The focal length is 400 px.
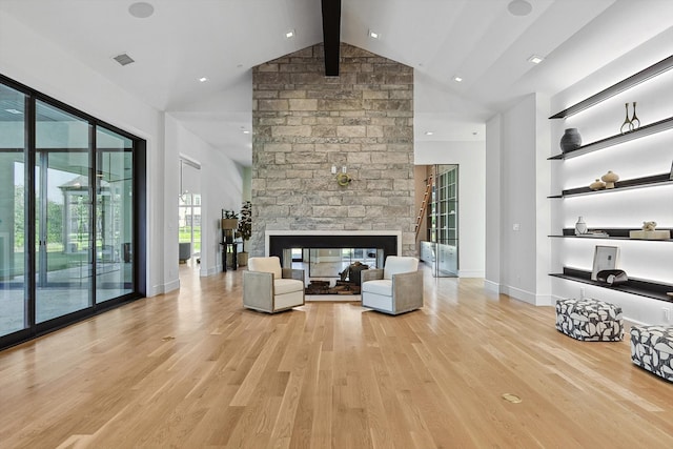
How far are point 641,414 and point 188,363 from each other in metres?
3.21

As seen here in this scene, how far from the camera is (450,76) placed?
6.30 m

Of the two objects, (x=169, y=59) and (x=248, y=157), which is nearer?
(x=169, y=59)

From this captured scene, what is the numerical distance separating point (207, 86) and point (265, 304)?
148 inches

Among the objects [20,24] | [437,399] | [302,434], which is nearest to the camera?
[302,434]

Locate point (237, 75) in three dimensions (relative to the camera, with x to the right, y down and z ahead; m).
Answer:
(-1.64, -2.47, 6.59)

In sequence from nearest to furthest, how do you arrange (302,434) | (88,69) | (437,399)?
(302,434) < (437,399) < (88,69)

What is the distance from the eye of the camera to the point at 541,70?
5191 mm

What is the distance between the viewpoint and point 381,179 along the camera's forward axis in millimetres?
6617

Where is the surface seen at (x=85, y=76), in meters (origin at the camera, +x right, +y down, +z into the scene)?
(-3.02, -1.79, 4.81)

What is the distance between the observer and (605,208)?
4941mm

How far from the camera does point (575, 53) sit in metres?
4.63

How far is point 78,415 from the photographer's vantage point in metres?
2.40

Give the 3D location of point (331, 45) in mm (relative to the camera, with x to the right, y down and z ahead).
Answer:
(-66, -2482, 5543)

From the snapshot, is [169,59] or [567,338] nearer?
[567,338]

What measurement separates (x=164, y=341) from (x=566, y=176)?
5542mm

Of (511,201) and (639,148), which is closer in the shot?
(639,148)

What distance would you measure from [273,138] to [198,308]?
295cm

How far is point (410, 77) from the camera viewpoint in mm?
6656

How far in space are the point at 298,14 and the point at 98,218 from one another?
390 centimetres

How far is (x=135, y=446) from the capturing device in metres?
2.07

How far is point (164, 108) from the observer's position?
22.2ft

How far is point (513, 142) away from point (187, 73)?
17.2ft
